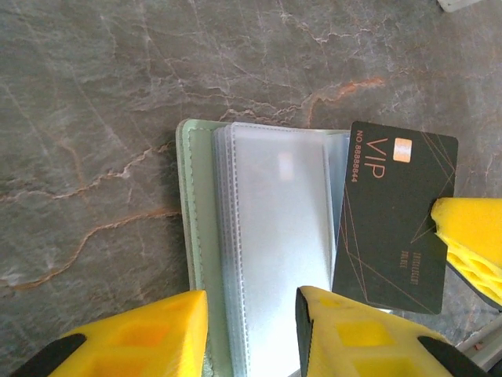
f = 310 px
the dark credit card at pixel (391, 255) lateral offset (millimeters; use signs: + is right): +65
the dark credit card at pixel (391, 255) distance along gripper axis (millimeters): 46
